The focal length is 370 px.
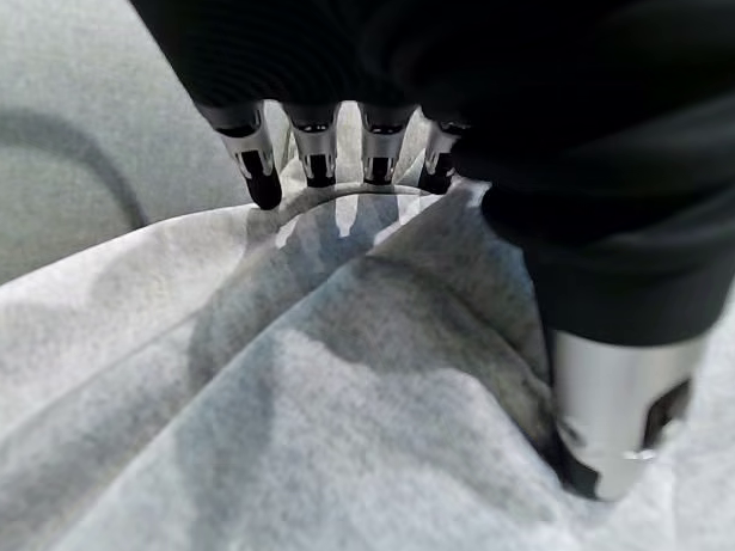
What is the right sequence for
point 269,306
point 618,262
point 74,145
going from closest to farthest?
point 618,262
point 269,306
point 74,145

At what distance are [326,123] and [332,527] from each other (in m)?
0.107

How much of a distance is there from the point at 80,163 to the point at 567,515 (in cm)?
20.9

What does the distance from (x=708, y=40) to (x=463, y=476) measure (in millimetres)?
76

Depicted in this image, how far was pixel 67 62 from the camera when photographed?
0.180 metres

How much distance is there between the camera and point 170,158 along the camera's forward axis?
0.531 feet

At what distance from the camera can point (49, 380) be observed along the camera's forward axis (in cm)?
9.3

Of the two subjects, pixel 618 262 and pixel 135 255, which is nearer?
pixel 618 262

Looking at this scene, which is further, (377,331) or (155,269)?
(155,269)

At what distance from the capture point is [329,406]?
8.2 centimetres

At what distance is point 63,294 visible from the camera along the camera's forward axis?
4.15 inches

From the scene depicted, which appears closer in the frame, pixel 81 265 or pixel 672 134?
pixel 672 134

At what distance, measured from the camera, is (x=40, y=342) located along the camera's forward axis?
0.320 ft

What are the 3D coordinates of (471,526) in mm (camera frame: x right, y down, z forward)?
(20, 48, 69)

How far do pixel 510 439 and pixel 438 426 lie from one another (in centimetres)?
1.5

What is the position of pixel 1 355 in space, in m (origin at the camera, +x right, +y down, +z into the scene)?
(-0.091, 0.020, 0.094)

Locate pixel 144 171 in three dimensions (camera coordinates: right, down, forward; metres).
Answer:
(-0.092, -0.043, 0.160)

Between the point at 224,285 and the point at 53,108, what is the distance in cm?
14.7

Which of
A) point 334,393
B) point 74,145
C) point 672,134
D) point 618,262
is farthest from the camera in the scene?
point 74,145

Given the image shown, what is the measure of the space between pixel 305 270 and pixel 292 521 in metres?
0.068

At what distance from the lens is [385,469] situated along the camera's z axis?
0.244 feet

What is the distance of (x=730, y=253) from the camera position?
1.94 inches

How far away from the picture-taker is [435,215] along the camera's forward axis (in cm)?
10.9
